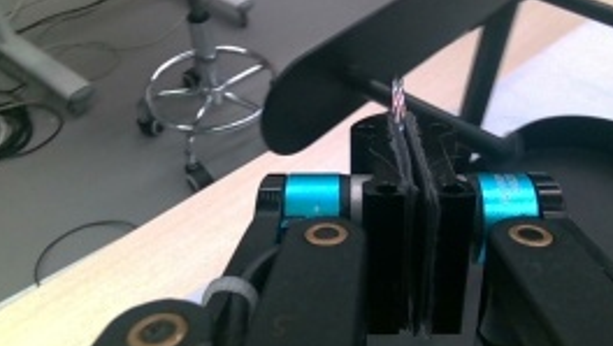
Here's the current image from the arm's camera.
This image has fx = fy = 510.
In the comparison between the spot at pixel (87, 147) and the spot at pixel (593, 186), the closer to the camera is the spot at pixel (593, 186).
The spot at pixel (101, 228) and the spot at pixel (593, 186) are 103.2 cm apart.
The spot at pixel (414, 203) is at a depth of 8.6 cm.
Between the spot at pixel (101, 228) and the spot at pixel (59, 312), the nearer to the camera turns out to be the spot at pixel (59, 312).
The spot at pixel (52, 298) is at a depth of 28.8 cm.
The depth of the spot at pixel (270, 3) is 174.2 cm.
